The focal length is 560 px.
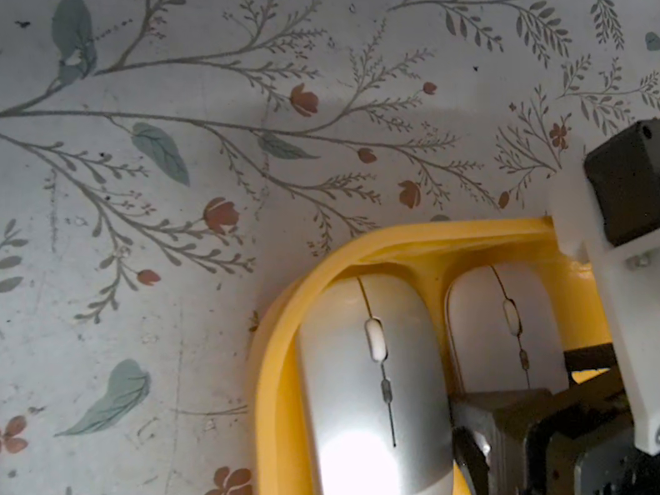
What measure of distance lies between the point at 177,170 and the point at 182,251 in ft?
0.09

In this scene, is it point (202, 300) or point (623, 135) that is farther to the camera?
point (202, 300)

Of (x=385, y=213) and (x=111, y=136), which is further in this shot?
(x=385, y=213)

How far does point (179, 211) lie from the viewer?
0.717 feet

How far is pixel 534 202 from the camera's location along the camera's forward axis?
0.27 metres

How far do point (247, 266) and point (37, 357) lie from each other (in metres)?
0.07

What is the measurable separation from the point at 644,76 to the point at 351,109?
19.3 centimetres

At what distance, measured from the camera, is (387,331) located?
21.4 centimetres

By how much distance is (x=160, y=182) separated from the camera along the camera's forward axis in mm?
217

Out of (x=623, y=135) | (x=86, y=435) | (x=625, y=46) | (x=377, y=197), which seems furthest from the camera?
(x=625, y=46)

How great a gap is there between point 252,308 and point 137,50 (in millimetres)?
90

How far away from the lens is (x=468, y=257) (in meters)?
0.23

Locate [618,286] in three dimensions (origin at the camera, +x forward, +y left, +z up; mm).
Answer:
(144, -81, -10)

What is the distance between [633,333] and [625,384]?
1.4 centimetres

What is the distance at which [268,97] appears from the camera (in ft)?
0.75

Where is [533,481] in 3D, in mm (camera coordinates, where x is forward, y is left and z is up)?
(156, -60, -66)

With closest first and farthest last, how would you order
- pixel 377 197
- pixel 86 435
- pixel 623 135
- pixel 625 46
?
1. pixel 623 135
2. pixel 86 435
3. pixel 377 197
4. pixel 625 46

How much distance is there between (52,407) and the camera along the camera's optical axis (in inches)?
8.08

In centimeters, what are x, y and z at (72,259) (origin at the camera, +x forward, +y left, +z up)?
(20.8, 7.6, -0.4)

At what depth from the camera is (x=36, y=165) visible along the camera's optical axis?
20.6 centimetres

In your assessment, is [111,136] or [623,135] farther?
[111,136]

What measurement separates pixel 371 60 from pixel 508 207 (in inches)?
3.56

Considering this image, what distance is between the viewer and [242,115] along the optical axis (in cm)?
22.6
